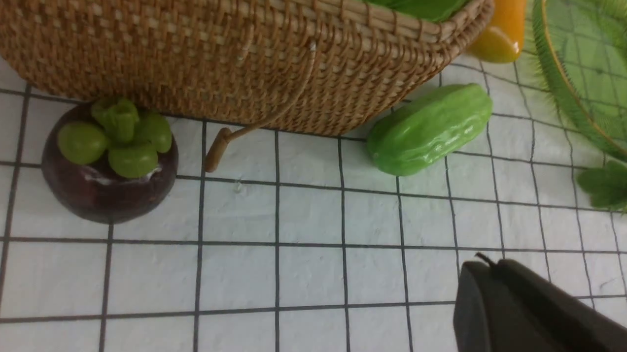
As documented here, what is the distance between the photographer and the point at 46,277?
237mm

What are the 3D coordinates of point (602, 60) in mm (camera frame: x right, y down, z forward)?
(338, -135, 523)

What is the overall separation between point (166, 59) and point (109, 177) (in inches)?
2.50

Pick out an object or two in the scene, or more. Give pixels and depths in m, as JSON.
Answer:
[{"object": "mangosteen", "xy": [108, 161], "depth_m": 0.211}, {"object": "cucumber", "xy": [431, 129], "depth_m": 0.317}, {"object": "basket", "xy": [244, 58], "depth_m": 0.214}]

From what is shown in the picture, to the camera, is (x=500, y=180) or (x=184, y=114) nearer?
(x=184, y=114)

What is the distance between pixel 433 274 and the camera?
337 mm

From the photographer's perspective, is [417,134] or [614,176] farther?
[614,176]

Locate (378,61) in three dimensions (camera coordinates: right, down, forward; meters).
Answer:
(0.032, -0.057, 0.222)

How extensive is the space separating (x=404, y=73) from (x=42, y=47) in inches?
7.03

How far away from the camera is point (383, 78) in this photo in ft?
0.79

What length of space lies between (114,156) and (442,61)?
0.548 feet

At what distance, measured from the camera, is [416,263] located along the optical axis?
0.34 metres

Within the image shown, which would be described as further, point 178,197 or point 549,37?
point 549,37

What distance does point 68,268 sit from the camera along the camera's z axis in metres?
0.24

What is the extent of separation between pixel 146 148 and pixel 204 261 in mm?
89

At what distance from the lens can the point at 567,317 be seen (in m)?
0.09

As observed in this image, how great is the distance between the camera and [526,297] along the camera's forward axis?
0.316 feet

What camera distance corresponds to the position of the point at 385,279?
32.0 centimetres
